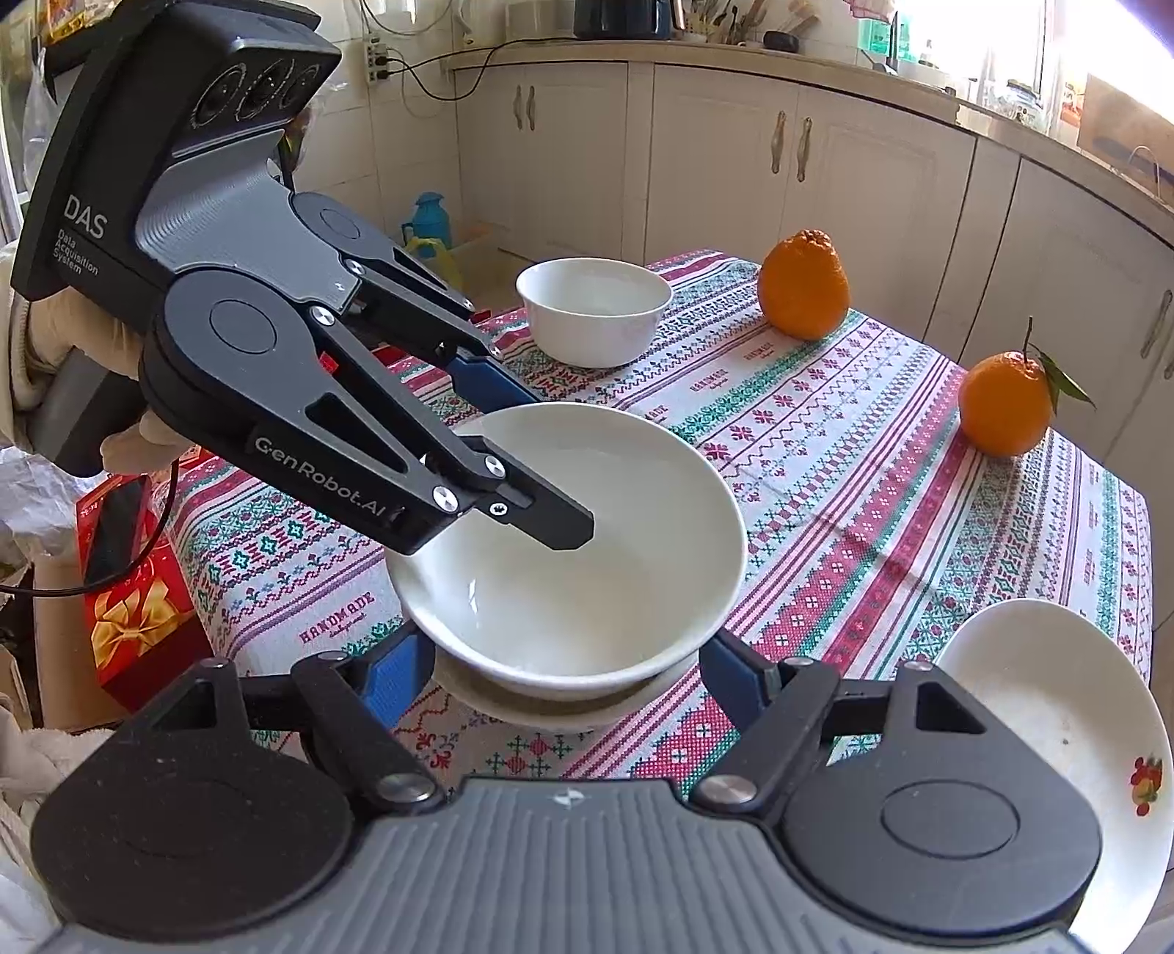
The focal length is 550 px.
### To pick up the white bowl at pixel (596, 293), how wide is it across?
88 mm

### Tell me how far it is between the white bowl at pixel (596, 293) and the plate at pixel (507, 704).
347 mm

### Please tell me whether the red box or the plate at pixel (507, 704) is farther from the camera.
the red box

